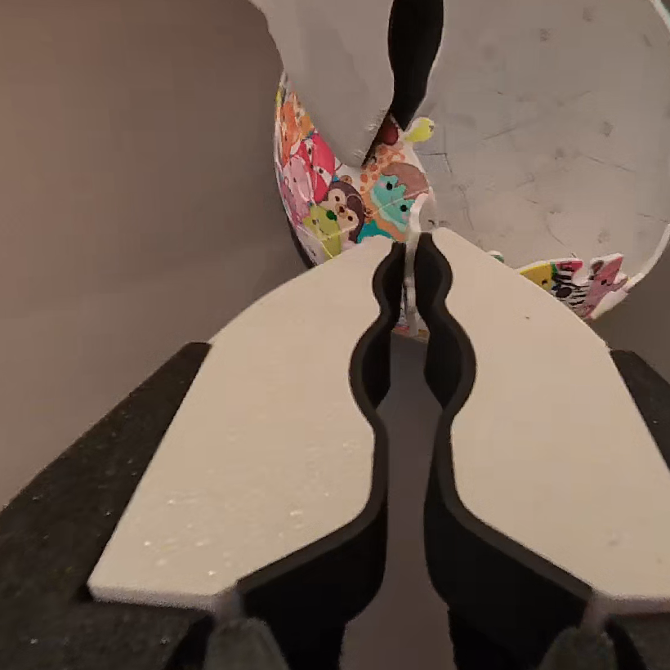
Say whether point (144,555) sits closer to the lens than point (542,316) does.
yes
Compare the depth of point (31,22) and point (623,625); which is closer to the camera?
point (623,625)
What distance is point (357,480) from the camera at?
8 centimetres
